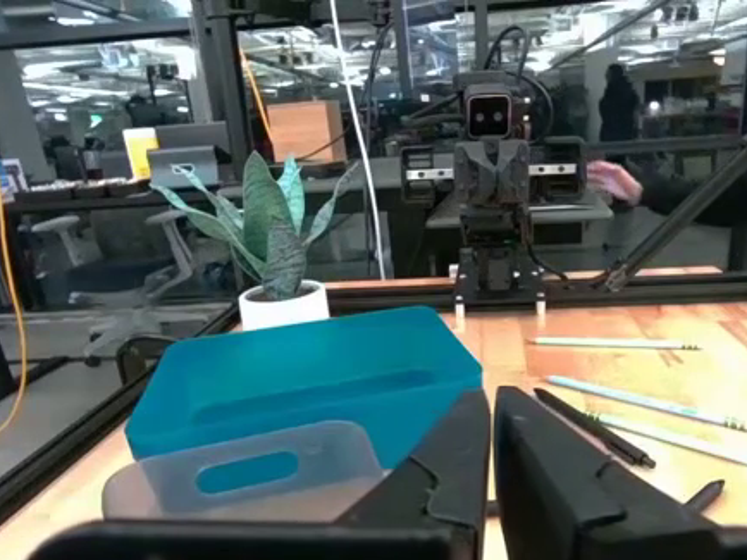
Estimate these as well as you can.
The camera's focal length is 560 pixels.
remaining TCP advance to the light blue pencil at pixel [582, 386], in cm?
37.8 cm
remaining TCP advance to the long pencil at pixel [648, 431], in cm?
29.5 cm
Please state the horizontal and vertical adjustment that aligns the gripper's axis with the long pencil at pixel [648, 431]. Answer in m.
Right 0.157 m, down 0.186 m
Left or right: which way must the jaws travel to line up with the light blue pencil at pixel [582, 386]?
Right
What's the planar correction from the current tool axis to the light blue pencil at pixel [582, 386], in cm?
Right 12.3 cm, down 18.8 cm
